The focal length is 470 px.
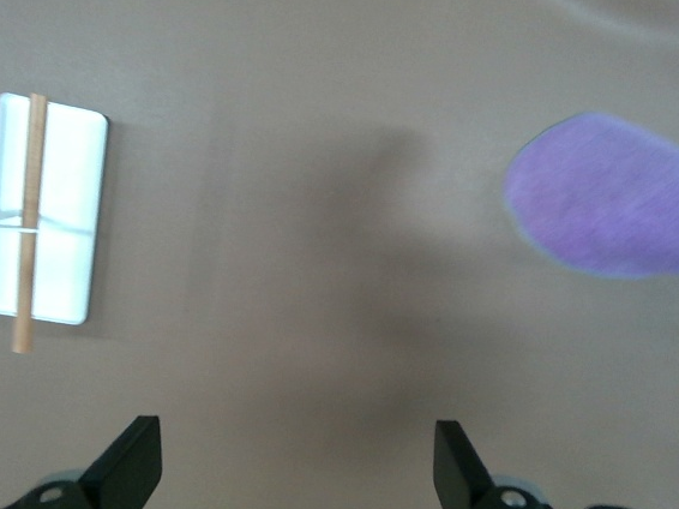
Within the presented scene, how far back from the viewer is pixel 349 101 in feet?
1.772

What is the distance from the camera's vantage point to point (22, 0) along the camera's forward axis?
0.472 metres

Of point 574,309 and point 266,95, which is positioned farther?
point 574,309

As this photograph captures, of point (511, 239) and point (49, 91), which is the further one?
point (511, 239)

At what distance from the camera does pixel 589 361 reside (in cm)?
64.8

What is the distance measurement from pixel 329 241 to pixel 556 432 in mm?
430

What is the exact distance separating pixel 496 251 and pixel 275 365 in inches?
12.42

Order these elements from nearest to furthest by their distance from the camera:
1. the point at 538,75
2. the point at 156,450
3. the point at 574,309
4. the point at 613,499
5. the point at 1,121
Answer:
the point at 156,450
the point at 1,121
the point at 538,75
the point at 574,309
the point at 613,499

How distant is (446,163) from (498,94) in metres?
0.102

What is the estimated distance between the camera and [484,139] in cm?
57.3

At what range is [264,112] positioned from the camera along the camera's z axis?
0.527 m

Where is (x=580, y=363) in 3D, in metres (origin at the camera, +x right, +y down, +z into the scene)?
(0.334, 0.151, 0.645)

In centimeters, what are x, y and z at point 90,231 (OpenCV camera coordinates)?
(-27.9, -2.6, 51.3)

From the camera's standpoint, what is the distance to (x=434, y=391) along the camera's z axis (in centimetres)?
61.8

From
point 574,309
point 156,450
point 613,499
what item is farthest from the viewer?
point 613,499

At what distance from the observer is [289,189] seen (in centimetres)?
54.5

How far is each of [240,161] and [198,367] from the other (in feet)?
0.835

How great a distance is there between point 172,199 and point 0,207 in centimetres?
18.0

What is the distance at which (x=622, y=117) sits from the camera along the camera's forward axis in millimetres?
595

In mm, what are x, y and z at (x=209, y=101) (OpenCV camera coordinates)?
(-144, -169, 516)

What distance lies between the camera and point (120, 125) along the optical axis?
19.89 inches

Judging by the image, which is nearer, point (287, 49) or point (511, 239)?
point (287, 49)

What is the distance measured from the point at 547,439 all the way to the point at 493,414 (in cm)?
9.7
